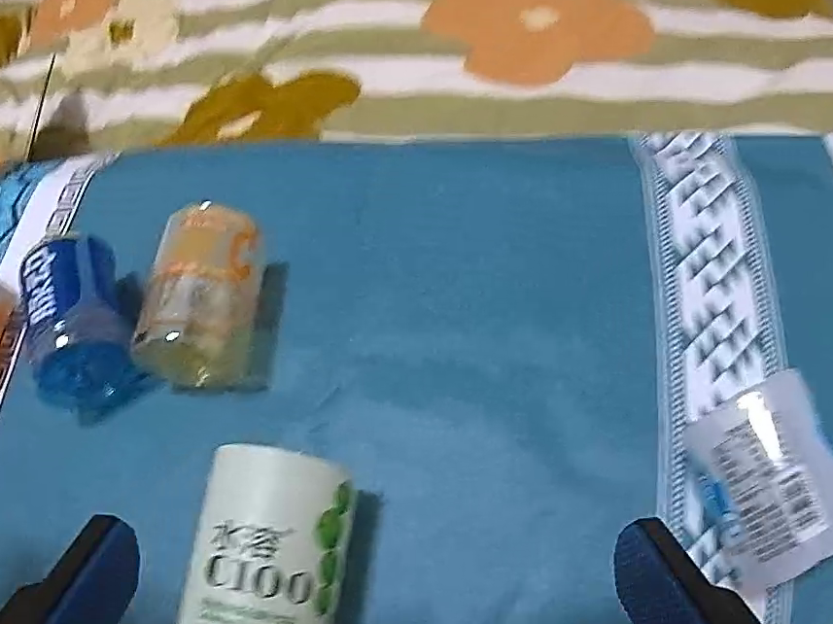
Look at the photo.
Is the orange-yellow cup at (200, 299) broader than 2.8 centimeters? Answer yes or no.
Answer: yes
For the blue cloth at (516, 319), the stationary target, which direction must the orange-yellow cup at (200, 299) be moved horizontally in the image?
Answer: right
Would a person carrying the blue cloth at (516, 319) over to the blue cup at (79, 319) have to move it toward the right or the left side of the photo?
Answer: left
